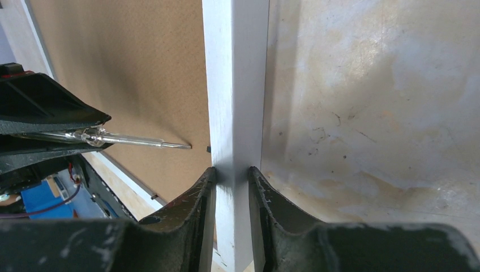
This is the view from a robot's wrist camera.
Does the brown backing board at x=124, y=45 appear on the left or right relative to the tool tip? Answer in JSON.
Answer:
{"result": "left"}
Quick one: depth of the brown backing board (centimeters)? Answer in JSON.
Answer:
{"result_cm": 22.2}
